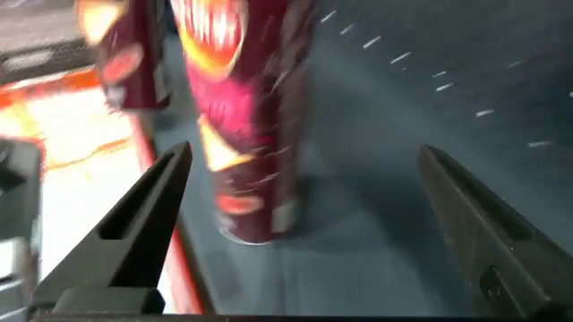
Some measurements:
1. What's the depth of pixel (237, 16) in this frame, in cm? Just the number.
11.6
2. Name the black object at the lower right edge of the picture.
A gripper finger
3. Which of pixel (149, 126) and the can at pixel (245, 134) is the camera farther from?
pixel (149, 126)
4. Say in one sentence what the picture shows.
A blurry view between two black gripper fingers shows dark red containers with colorful markings on and beside a dark blue-grey surface.
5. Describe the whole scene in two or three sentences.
A tall dark red container with pink, orange and yellow markings stands on a dark blue-grey surface, with part of a similar one beside it at the upper left. Two black gripper fingers reach in from the lower left and lower right. A bright white area with red-orange edges lies along the left side, and the dark surface at the upper right has short white dashes on it.
